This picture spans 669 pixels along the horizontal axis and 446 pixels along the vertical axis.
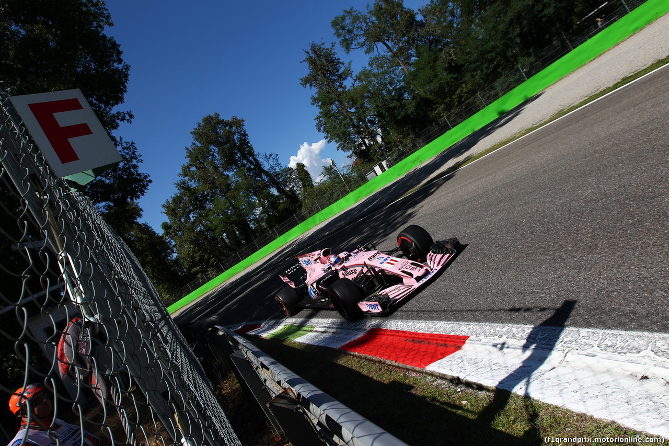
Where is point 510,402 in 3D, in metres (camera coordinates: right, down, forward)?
(1.13, 1.15, 2.36)

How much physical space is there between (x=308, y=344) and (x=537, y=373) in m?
3.08

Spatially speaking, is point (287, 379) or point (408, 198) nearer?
point (287, 379)

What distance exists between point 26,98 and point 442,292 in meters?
4.19

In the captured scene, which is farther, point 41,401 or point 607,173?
point 607,173

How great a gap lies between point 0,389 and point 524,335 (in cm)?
315

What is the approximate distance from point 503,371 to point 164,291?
40.2 meters

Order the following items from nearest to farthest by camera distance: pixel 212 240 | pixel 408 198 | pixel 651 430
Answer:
pixel 651 430 < pixel 408 198 < pixel 212 240

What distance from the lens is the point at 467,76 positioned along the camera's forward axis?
31.1 meters

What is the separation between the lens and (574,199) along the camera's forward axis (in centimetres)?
472

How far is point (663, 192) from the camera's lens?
3.87m

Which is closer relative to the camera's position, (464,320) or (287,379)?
(287,379)

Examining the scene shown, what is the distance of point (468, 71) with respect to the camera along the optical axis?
103ft

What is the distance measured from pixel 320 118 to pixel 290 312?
32.7 metres

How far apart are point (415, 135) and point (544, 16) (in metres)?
12.9

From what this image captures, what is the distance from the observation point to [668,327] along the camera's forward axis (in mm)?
2375

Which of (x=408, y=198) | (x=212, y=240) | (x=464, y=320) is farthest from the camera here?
(x=212, y=240)

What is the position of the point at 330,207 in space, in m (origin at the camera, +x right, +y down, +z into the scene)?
(-0.29, -1.02, 24.08)

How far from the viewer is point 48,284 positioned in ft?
3.63

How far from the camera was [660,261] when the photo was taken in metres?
2.98

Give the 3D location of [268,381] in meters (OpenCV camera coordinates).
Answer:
(-0.43, 1.04, 2.42)

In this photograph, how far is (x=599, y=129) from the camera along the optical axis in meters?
6.52

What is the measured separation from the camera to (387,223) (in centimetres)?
1011
